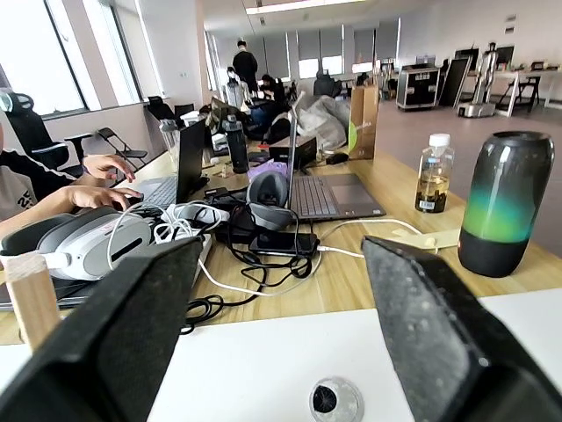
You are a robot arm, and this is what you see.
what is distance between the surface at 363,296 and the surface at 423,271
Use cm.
roughly 38.6 centimeters
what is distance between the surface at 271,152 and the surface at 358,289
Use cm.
roughly 74.0 centimeters
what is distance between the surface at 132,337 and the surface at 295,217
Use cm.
roughly 54.5 centimeters
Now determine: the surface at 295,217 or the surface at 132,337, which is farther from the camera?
the surface at 295,217
